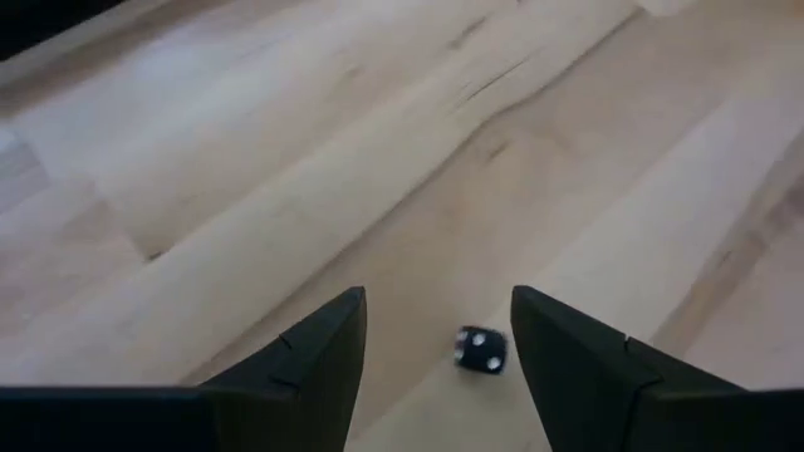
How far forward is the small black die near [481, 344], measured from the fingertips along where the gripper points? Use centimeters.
Still 1.1 cm.
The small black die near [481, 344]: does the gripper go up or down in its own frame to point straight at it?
Move the gripper down.
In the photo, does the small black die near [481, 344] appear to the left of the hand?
nope
